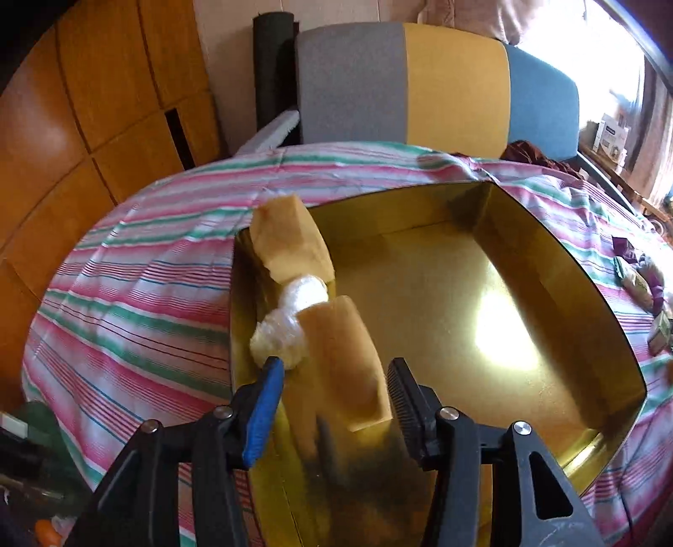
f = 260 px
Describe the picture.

A black two-jawed gripper reaches over a gold tray holding two tan pieces and a crumpled whitish clear item, on a striped cloth with a grey, yellow and blue seat back behind.

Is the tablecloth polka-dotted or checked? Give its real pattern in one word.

Striped

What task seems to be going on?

Handling items in a tray

what's the real distance point (505,267) to point (193,278)
(in centimeters)

33.2 centimetres

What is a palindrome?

It is a word or phrase that reads the same forwards and backwards.

Compared with point (136,204), is point (408,473) farther from the camera?

No

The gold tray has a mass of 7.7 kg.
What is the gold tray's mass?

7.7 kg

Distance, point (122,261) to the spot at (345,361) (centimeters)?

39.4 centimetres

